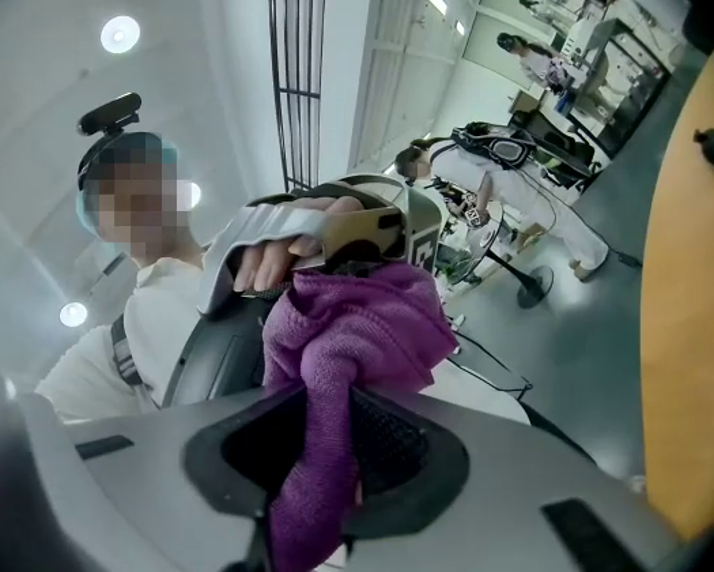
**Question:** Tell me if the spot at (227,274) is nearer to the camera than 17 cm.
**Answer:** yep

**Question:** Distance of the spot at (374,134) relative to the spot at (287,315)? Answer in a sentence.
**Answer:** The estimated distance from the spot at (374,134) to the spot at (287,315) is 370 cm.

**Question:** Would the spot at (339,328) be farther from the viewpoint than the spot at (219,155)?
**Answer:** nope

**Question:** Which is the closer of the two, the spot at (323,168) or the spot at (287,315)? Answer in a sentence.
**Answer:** Between the spot at (287,315) and the spot at (323,168), the nearer to the camera turns out to be the spot at (287,315).

